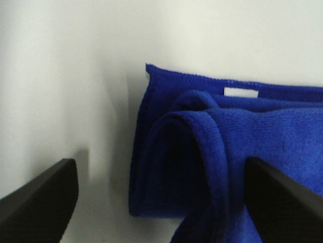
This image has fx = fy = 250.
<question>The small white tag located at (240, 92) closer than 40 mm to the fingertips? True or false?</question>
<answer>False</answer>
